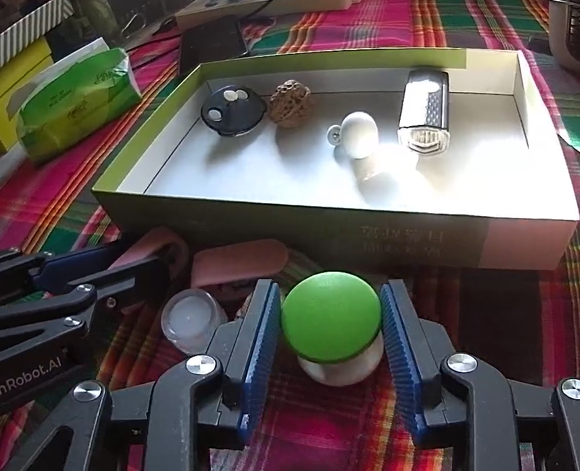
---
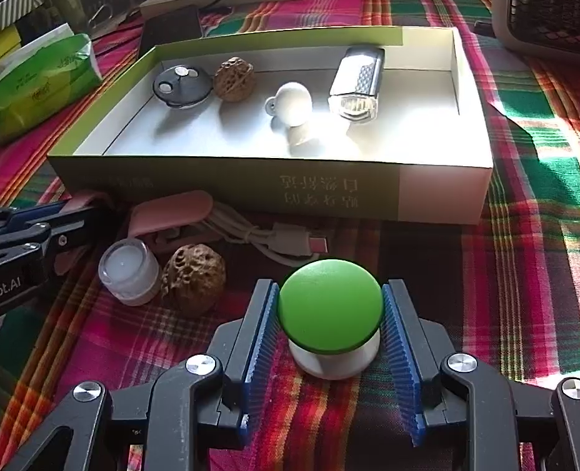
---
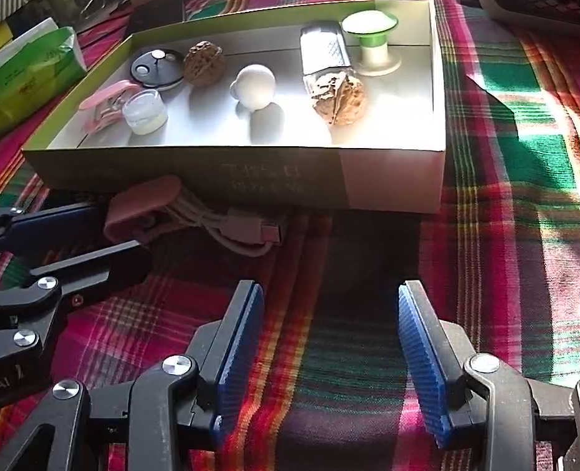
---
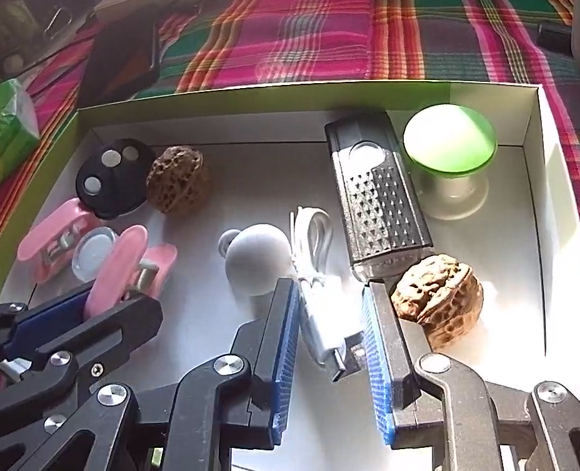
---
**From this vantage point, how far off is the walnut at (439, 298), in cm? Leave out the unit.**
9.5

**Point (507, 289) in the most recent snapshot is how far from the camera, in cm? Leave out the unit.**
10.9

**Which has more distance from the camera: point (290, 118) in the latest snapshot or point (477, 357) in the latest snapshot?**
point (290, 118) in the latest snapshot

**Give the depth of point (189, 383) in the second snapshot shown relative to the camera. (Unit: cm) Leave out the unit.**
7.7

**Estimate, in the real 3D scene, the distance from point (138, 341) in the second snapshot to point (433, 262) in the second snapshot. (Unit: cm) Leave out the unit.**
12.0

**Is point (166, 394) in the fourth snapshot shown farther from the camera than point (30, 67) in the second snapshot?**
No.

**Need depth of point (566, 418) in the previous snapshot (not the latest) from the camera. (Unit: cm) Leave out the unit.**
6.0

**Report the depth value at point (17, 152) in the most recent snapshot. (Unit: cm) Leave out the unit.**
22.5

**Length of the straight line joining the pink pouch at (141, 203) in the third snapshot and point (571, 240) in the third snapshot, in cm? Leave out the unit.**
16.9

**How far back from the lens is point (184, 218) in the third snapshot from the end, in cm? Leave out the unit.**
15.1

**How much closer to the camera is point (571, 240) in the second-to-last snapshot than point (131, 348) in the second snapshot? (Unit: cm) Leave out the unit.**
2.5

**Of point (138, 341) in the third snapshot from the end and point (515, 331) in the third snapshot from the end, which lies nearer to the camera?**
point (515, 331) in the third snapshot from the end

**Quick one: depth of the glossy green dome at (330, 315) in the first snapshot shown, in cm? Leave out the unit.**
11.2

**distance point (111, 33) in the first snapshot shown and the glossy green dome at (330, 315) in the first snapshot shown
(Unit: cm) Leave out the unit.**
54.6

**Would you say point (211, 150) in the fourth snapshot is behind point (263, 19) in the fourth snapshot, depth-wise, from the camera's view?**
No.

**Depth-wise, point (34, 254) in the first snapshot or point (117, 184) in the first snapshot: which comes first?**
point (34, 254) in the first snapshot

